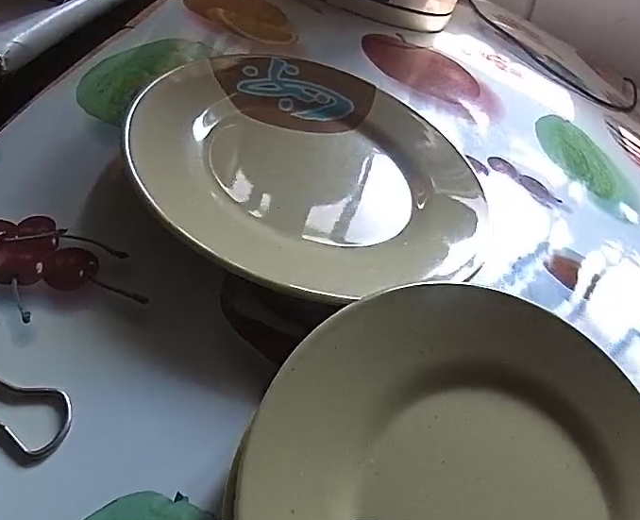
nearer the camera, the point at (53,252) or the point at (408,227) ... The point at (53,252).
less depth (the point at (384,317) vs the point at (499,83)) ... The point at (384,317).
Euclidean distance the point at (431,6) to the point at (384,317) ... 330 mm.
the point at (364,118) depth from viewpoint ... 263 mm.
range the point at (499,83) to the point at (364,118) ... 184 mm.
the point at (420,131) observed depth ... 264 mm.
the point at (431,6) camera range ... 405 mm.
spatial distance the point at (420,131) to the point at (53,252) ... 168 mm.
